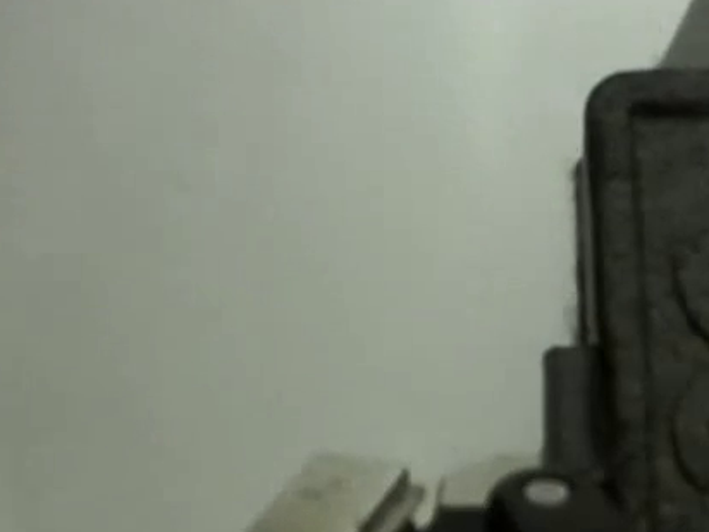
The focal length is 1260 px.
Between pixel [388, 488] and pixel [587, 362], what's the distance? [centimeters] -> Best guess: 3.9cm.
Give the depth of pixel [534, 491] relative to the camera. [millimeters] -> About 121mm from the camera.
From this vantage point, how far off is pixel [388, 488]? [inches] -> Around 4.8in.
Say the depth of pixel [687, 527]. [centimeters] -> 15.0cm, roughly.
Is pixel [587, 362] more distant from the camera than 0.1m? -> Yes.
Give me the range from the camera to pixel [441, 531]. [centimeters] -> Estimated at 12.4cm.
